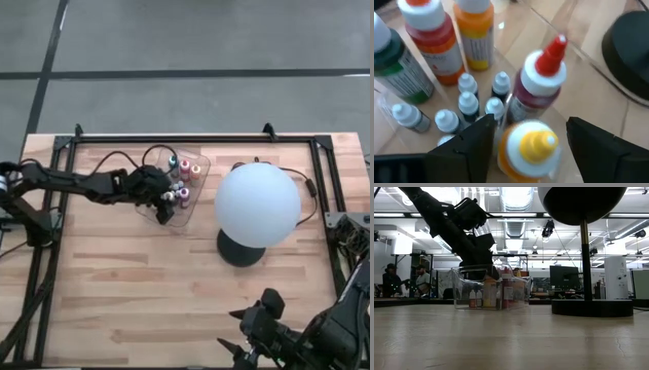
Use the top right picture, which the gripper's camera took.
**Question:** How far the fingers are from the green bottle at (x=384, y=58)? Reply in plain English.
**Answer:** Measured at the fingertips, my distance to the green bottle at (x=384, y=58) is 0.110 meters.

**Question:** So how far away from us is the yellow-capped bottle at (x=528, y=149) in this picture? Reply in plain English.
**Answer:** The yellow-capped bottle at (x=528, y=149) is at a depth of 0.077 meters.

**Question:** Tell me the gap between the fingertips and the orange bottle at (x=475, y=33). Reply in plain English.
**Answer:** Measured at the fingertips, my distance to the orange bottle at (x=475, y=33) is 0.095 meters.

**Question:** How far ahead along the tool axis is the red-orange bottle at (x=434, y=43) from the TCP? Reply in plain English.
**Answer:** Along the gripper's pointing direction, the red-orange bottle at (x=434, y=43) lies ahead of the fingertips by 0.038 meters.

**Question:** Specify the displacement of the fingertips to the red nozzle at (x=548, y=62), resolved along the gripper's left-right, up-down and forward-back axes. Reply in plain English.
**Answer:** Your fingertips get to the red nozzle at (x=548, y=62) if you move the hand 0.007 meters right, 0.040 meters up and 0.006 meters back.

